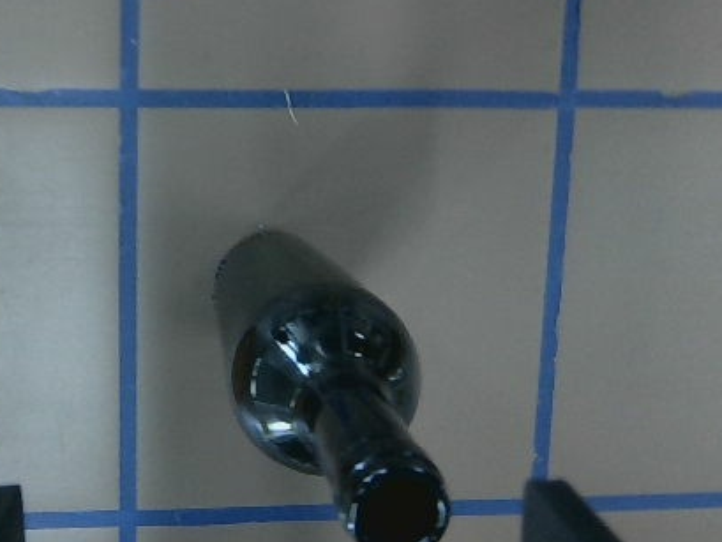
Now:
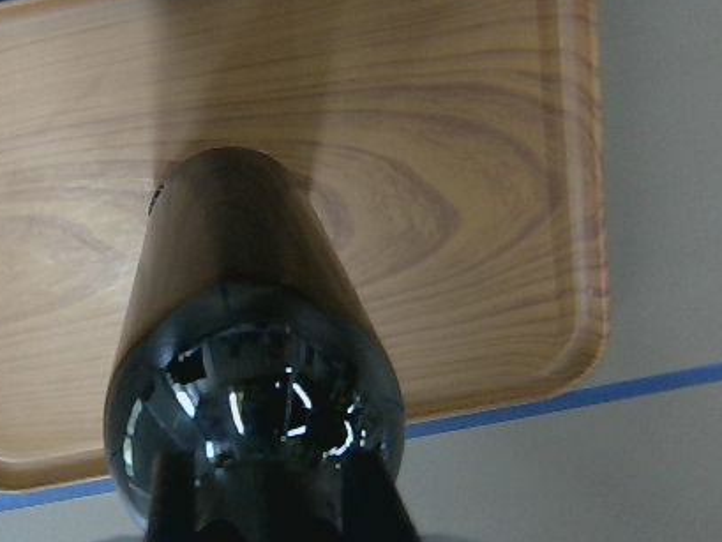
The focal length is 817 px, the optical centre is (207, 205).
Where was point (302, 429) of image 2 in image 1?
out of view
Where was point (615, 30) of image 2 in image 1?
[2, 221]
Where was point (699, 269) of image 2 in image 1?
[68, 425]
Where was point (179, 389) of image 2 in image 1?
out of view
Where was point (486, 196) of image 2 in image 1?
out of view
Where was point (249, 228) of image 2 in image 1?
out of view
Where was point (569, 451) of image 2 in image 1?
out of view
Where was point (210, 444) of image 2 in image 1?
out of view
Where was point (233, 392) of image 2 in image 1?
out of view
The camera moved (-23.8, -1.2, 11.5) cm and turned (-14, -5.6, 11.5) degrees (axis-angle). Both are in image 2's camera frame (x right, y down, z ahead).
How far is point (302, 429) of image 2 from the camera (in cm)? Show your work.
Same point in image 1: out of view, so can't triangulate
Estimated depth ≈ 18.3 cm
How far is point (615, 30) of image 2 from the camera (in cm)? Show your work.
Same point in image 1: (2, 221)
Lens distortion: small
Without the rotation = (2, 221) rotated by (14, 5.6, -11.5) degrees = (69, 54)
Shift in x = 69 - 615 = -546 px
Pixels from centre = 69 - 207 = -138 px
Depth = (focal length * move right - pixels from centre * move ahead) / shift = (817 * (-23.8) - (-138) * 11.5) / (-546) = (-19444.6 - (-1587)) / (-546) = -17857.6 / (-546) = 32.7 cm
